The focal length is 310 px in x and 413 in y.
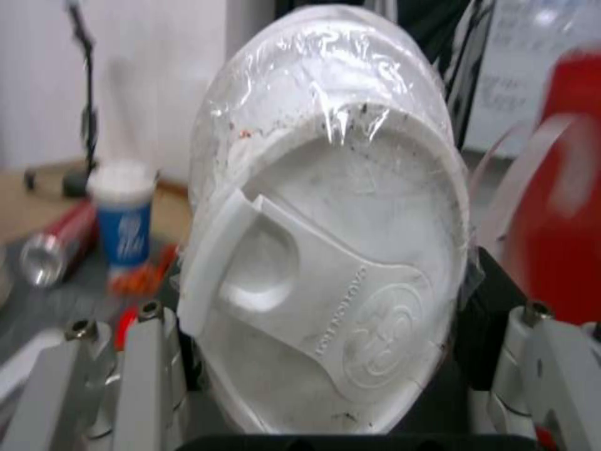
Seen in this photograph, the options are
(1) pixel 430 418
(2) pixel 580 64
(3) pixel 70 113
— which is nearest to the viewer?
(2) pixel 580 64

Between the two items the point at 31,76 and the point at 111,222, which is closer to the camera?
the point at 111,222

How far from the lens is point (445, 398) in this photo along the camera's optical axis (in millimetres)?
387

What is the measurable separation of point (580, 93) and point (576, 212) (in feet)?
0.16

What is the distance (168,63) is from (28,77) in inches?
21.69

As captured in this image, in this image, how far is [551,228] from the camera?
0.19 meters

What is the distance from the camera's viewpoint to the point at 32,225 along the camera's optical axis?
0.58m

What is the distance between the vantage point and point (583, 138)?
16.4 centimetres

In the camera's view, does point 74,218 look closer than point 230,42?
Yes

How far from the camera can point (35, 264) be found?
1.399 ft

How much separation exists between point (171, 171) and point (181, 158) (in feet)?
0.17

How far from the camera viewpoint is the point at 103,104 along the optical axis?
88.8cm

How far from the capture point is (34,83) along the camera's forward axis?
956mm

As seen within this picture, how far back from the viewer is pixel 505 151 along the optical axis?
2.40 meters

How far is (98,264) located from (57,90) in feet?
2.30

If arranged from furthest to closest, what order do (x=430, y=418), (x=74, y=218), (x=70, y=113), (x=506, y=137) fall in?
(x=506, y=137), (x=70, y=113), (x=74, y=218), (x=430, y=418)

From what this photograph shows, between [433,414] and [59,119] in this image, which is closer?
[433,414]

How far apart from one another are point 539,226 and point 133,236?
487 millimetres

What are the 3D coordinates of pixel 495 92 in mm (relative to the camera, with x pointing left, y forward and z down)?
(-1506, 2340, -774)

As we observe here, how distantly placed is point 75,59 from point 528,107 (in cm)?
279.1

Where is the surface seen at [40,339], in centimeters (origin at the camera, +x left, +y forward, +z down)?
(31.3, 35.9, 10.3)

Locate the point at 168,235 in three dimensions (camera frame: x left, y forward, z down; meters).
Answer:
(0.279, 0.632, 0.016)

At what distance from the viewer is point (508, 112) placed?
7.670 ft
